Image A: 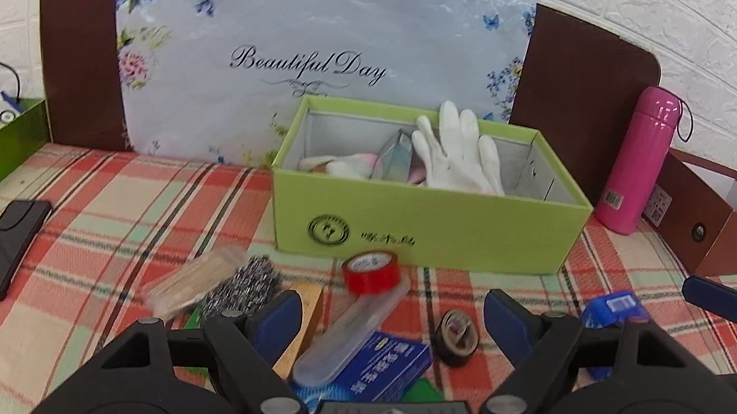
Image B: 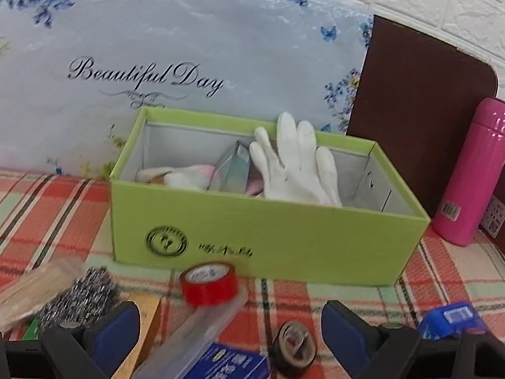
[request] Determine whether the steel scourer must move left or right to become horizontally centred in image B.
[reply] right
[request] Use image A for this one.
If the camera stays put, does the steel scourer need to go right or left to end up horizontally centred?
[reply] right
